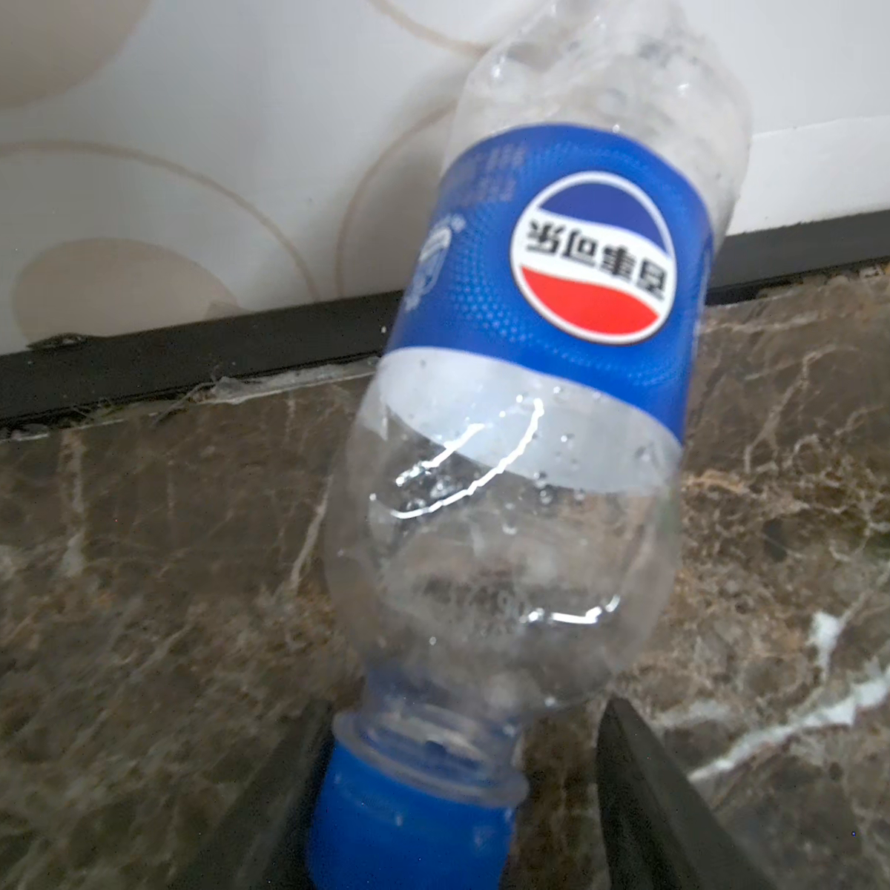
Is the blue label small enough across to fit a 0.073 metres opening? Yes or no? yes
